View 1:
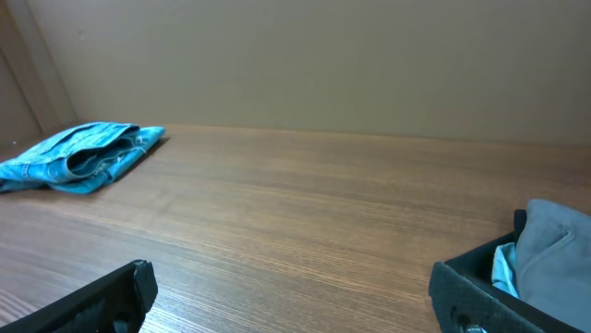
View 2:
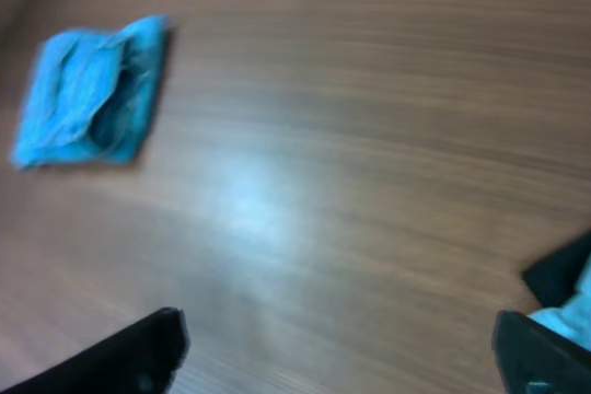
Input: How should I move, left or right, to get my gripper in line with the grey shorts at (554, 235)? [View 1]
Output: right
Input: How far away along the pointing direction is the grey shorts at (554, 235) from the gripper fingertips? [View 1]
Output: ~0.157 meters
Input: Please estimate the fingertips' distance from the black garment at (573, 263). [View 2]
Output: ~0.310 meters
